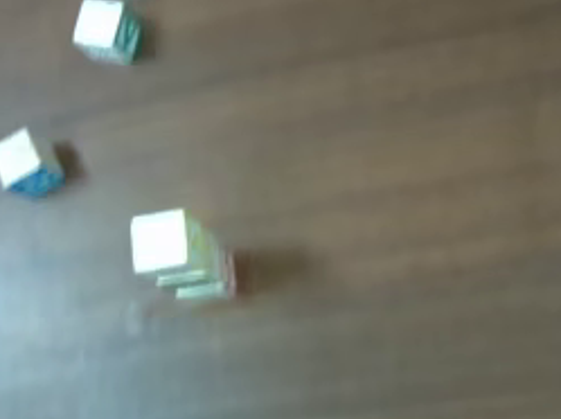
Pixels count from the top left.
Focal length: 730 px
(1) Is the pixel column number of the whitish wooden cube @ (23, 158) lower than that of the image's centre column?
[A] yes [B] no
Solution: [A]
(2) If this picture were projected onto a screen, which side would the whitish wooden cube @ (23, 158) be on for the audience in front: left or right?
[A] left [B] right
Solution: [A]
